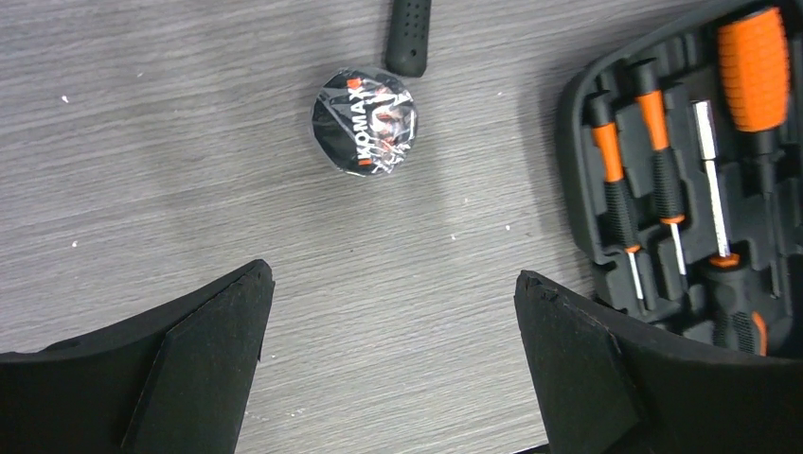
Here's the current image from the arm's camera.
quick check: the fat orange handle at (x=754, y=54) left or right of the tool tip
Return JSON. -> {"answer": "right"}
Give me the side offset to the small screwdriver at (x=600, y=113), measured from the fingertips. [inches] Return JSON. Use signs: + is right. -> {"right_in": 4.2}
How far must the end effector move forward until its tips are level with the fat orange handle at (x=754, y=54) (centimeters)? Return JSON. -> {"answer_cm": 12.4}
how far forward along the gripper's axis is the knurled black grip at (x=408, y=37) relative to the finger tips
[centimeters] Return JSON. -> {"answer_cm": 11.6}
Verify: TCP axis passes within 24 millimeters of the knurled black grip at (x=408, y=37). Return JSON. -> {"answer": false}
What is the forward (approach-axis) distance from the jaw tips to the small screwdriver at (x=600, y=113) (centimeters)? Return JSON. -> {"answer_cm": 9.7}
